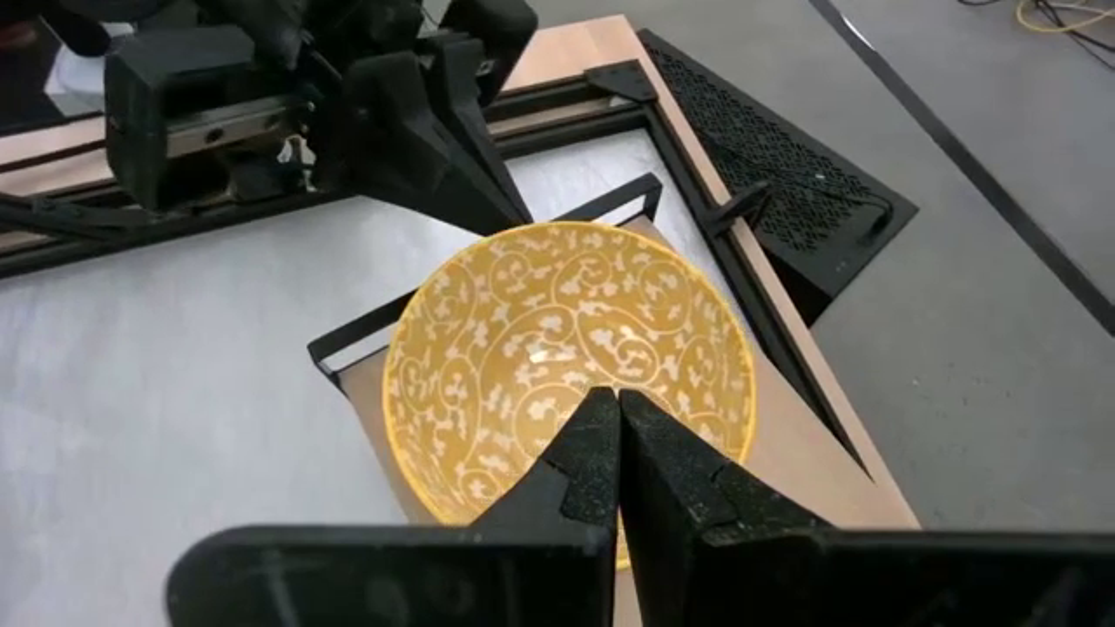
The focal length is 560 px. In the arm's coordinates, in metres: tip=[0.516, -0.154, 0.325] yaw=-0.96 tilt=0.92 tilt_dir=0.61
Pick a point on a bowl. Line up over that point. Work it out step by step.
Bowl: pixel (567, 307)
Where the gripper would land: (575, 596)
Gap right in the image ~ -0.007 m
Gap up in the image ~ 0.087 m
Image right, in the arm's axes = (cos(yaw), sin(yaw)) = (cos(-0.96), sin(-0.96)) = (0.574, -0.819)
Image up, in the arm's axes = (-sin(yaw), cos(yaw)) = (0.819, 0.574)
Move = gap right * image right + gap up * image up = -0.007 * (0.574, -0.819) + 0.087 * (0.819, 0.574) = (0.067, 0.056) m
Goal = tip + move = (0.516, -0.154) + (0.067, 0.056) = (0.583, -0.098) m
Distance to move = sqrt(0.067**2 + 0.056**2) = 0.087 m
Lined up before moving (within 0.02 m)? 0.087 >= 0.02, so no
